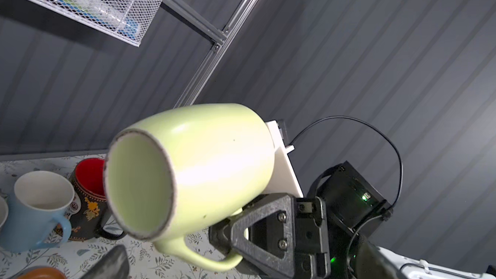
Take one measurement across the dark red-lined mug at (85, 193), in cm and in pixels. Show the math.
True size ≈ 14.1 cm
Edge pixels: (77, 164), (98, 236)
Apparent size = √((98 - 77)² + (236 - 164)²) = 75 px
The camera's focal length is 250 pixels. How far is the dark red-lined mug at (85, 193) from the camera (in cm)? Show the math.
Distance from the camera = focal length · true size / apparent size = 250 · 14.1 / 75 = 47.0 cm
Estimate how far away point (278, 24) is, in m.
0.795
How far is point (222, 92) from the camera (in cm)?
86.4
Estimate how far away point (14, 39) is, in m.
0.441
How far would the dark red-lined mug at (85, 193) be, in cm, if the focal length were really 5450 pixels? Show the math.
Distance from the camera = focal length · true size / apparent size = 5450 · 14.1 / 75 = 1024.6 cm
